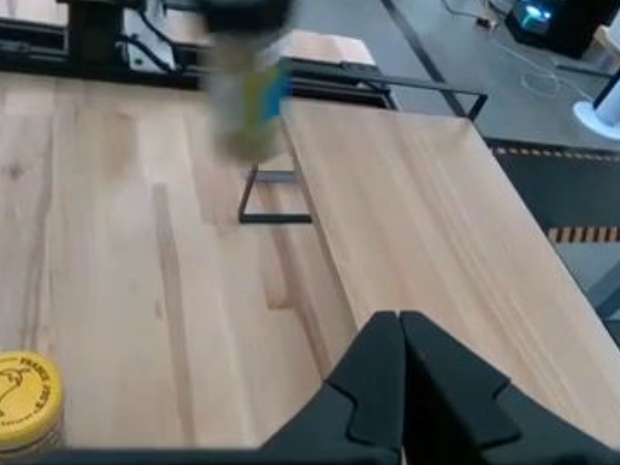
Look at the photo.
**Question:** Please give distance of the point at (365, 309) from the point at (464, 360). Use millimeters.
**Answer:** 268 millimeters or so.

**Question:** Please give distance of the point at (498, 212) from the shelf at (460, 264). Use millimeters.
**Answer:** 82 millimeters or so.

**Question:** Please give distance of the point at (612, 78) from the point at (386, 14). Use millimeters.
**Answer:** 1481 millimeters or so.

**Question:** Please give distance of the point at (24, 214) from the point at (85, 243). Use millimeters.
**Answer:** 59 millimeters or so.

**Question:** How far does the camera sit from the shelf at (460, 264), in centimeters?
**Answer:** It's roughly 39.6 centimeters from the lens.

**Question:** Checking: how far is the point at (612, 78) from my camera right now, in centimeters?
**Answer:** 330.3 centimeters from the camera.

